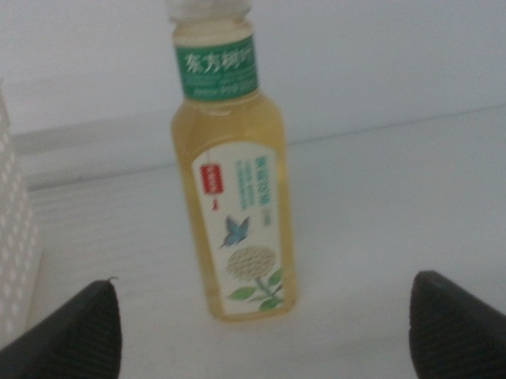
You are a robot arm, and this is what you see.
> What does the arm have to do, in the gripper's frame, to bring its fingertips to the bottle?
left 13 millimeters, up 17 millimeters, forward 122 millimeters
